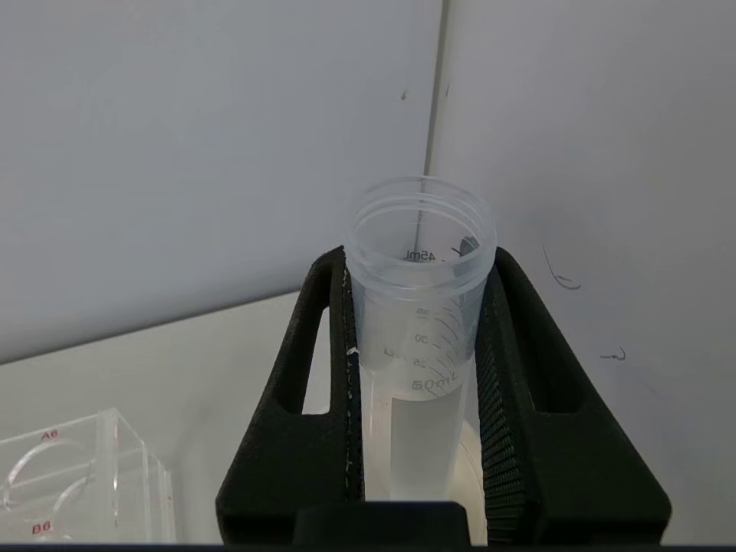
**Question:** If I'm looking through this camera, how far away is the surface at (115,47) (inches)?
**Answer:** 8.4 inches from the camera.

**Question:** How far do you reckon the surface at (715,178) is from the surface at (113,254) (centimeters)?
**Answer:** About 28.7 centimeters, straight-line.

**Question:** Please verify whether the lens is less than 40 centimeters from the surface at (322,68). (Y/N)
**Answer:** Y

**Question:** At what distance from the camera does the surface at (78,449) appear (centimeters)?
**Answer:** I'd say 19.7 centimeters.

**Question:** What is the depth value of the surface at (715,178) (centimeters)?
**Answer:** It's about 13.7 centimeters away.

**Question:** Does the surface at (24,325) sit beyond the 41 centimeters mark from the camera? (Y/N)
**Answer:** N

